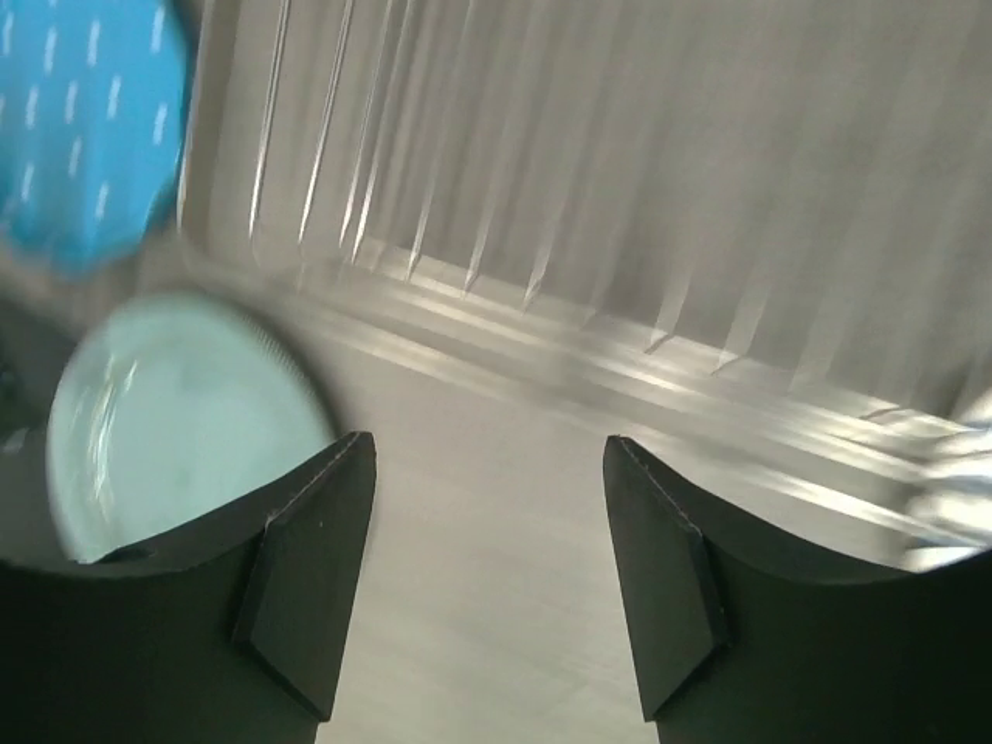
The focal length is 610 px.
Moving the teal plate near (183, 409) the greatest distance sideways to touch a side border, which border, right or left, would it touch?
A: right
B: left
A
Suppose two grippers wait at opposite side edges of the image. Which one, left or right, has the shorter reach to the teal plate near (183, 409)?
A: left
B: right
A
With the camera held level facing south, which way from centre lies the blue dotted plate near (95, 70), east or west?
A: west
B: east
B
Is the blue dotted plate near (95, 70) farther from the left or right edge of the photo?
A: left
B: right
B
